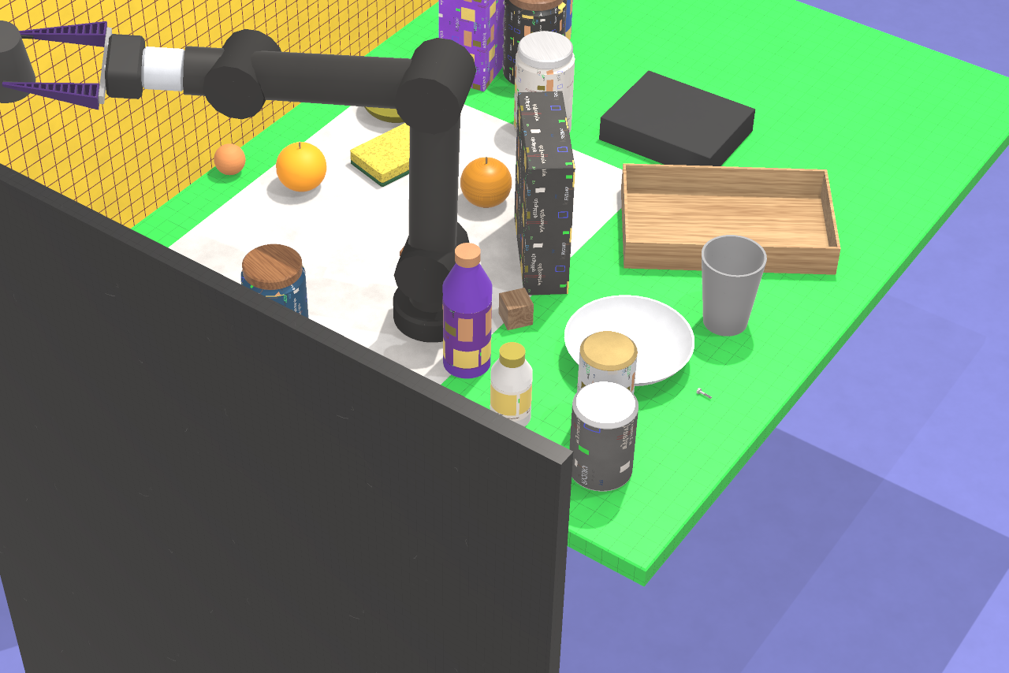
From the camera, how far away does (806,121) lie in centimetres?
262.6

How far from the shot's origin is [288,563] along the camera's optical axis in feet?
6.627

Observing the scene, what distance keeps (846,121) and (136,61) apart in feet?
3.403

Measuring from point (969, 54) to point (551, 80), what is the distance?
7.196 feet

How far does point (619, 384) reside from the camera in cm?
208.4

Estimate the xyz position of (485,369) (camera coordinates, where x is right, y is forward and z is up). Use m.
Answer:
(-0.023, 2.227, -0.041)

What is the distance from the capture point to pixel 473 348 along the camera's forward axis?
2188 millimetres

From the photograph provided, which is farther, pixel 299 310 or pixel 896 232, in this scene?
pixel 896 232

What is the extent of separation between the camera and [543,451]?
1.642m

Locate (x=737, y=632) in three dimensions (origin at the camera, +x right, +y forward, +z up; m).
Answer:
(0.393, 3.090, -0.500)

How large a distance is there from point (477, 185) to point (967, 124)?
73.8 cm

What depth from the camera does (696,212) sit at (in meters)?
2.462

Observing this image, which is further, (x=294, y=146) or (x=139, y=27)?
(x=139, y=27)

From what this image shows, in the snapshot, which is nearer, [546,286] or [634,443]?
[634,443]

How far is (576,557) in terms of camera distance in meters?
3.205

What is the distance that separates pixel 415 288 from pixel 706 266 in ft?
1.161

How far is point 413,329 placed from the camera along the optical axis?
88.76 inches
